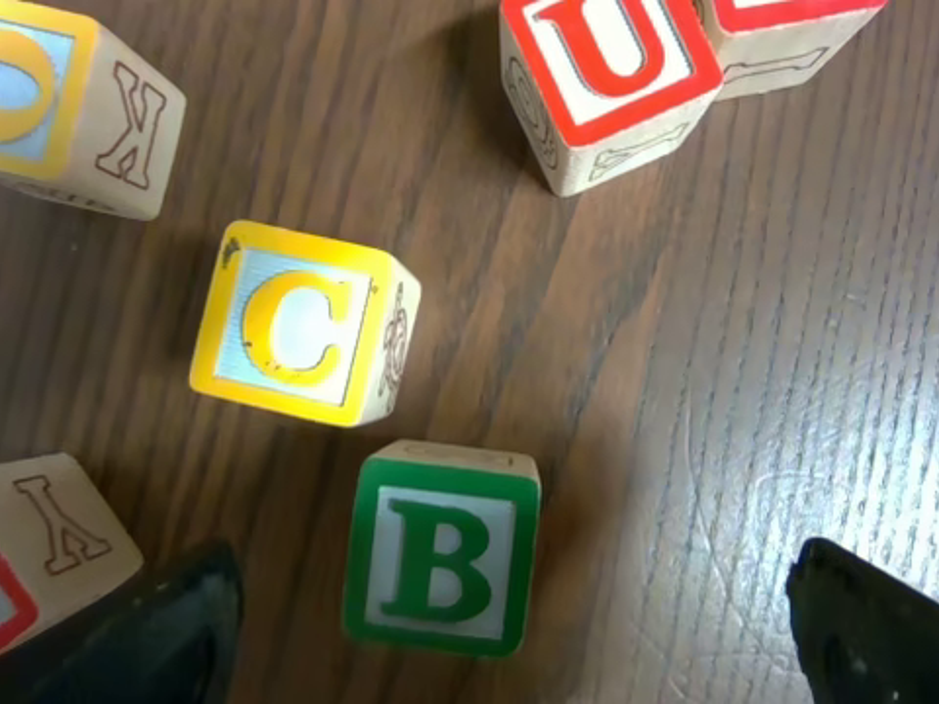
Query: Going from the top of the image toward the bottom, which do you get to later: the block at pixel column 42, row 106 or the red-lettered cube at pixel column 6, row 548?
Result: the red-lettered cube
Query: If the gripper closed right now aiming at the block at pixel column 42, row 106, on which side of the block at pixel column 42, row 106, from the camera's view, would the gripper close, left or right?
Result: right
Query: Is the gripper's horizontal pixel coordinate smaller or larger than the block at pixel column 42, row 106's, when x is measured from the right edge of the camera image?
Result: smaller
Query: Viewed upside down, would the block at pixel column 42, row 106 look higher in the photo than the red-lettered cube at pixel column 6, row 548?
Result: no
